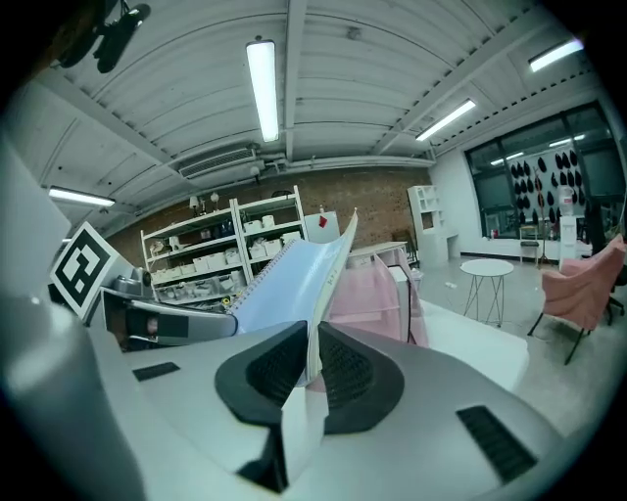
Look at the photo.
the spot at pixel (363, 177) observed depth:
119 in.
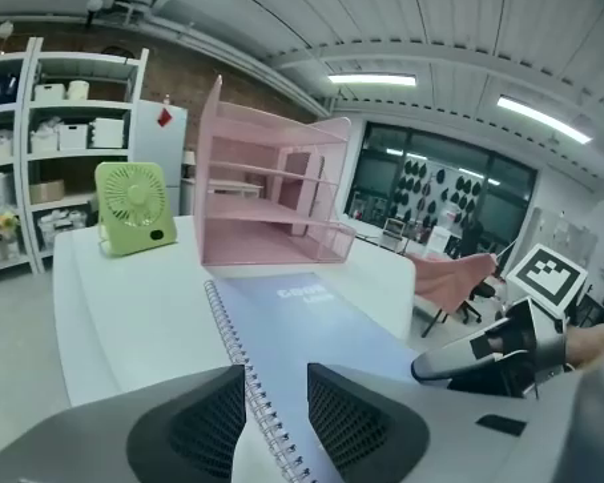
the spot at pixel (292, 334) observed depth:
8 in.
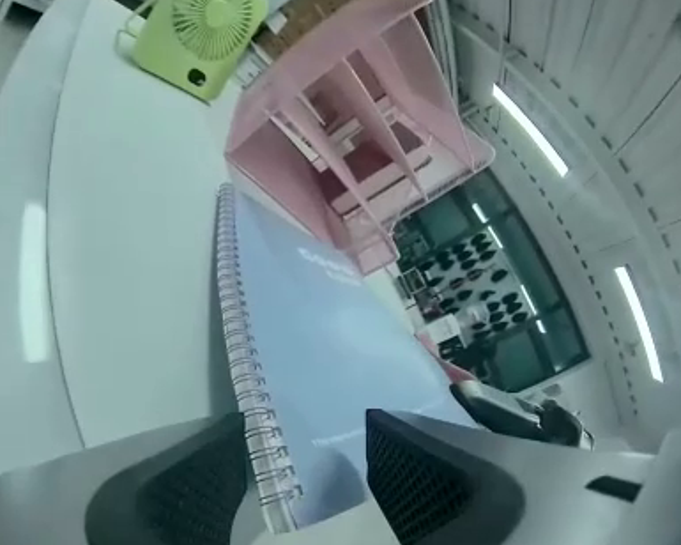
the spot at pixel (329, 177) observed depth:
22 in.
